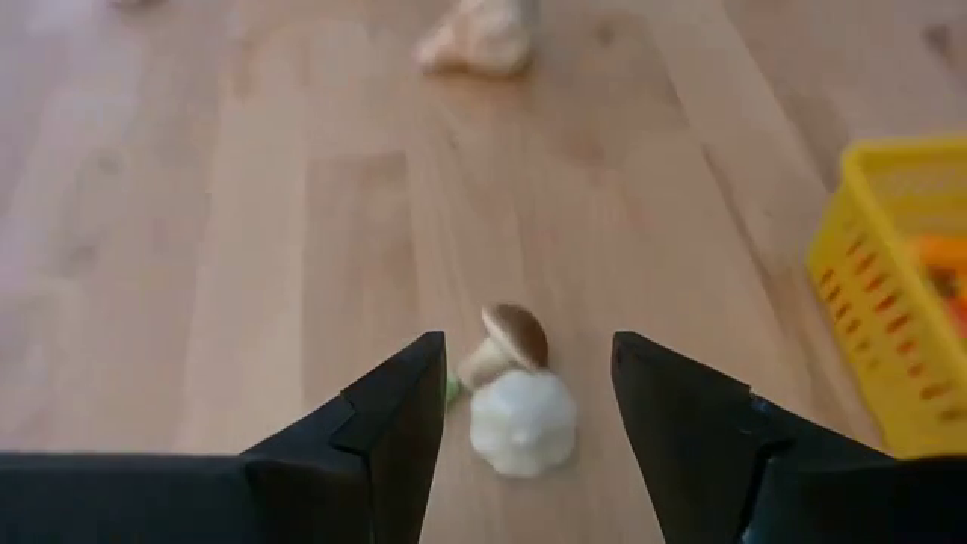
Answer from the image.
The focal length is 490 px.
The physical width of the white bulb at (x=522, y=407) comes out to 1.3 inches.
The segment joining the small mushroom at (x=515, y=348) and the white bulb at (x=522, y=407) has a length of 0.8 inches.
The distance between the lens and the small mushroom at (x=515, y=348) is 6.6 inches.
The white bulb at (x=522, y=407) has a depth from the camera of 6.0 inches.
